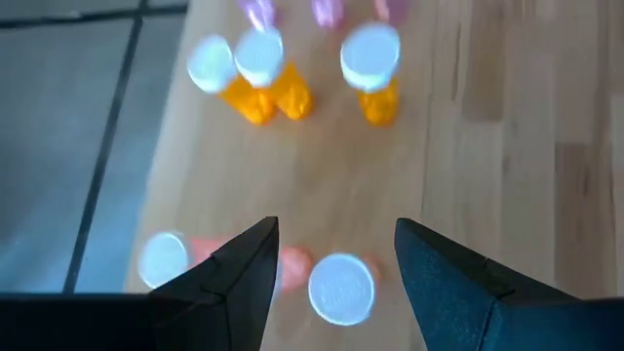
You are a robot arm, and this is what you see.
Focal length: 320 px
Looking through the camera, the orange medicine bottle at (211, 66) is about 16 centimetres away.
